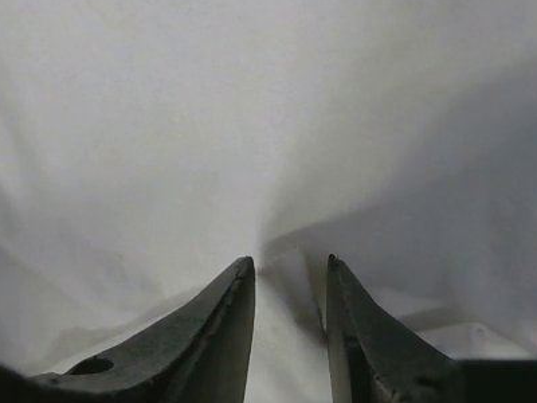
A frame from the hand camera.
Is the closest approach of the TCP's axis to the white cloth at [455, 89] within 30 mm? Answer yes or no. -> no
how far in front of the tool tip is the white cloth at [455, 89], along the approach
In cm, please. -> 2.4 cm
